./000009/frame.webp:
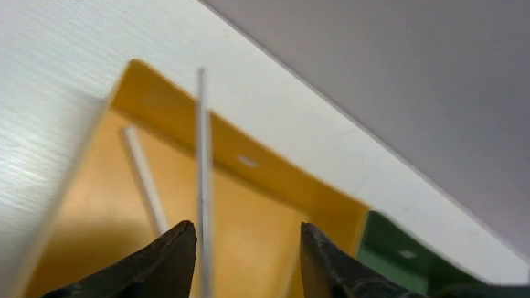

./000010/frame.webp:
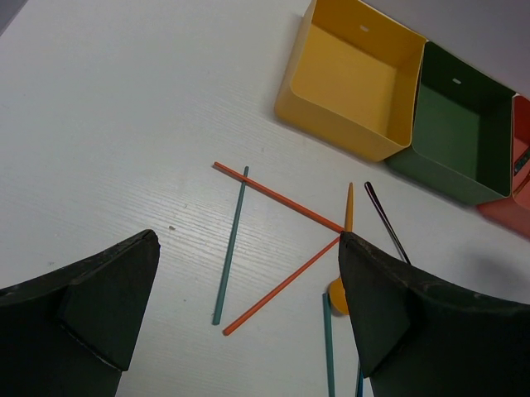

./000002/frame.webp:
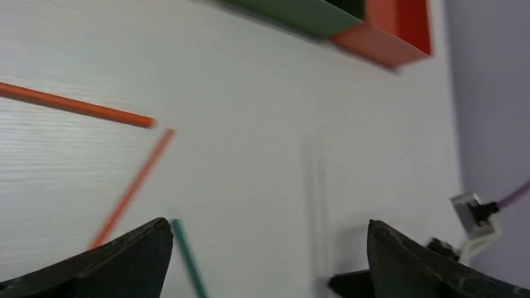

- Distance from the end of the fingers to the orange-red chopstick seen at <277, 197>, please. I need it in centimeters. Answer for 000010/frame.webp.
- 25.8 centimetres.
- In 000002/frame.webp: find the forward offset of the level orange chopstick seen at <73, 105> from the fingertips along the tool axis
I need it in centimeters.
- 11.6 centimetres.
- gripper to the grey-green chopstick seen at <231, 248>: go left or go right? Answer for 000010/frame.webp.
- Left.
